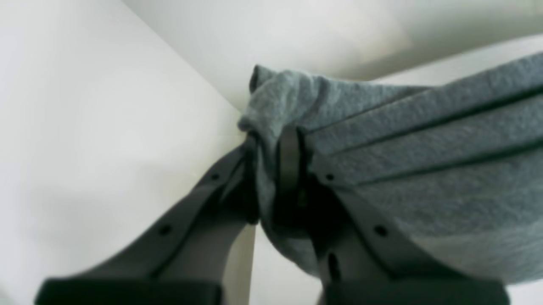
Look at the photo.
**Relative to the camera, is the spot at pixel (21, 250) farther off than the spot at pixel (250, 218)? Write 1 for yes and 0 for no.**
1

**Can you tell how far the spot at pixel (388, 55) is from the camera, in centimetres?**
About 57.4 centimeters.

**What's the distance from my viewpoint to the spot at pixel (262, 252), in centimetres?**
About 53.3 centimeters.

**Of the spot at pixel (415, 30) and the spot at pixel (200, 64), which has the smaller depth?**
The spot at pixel (415, 30).

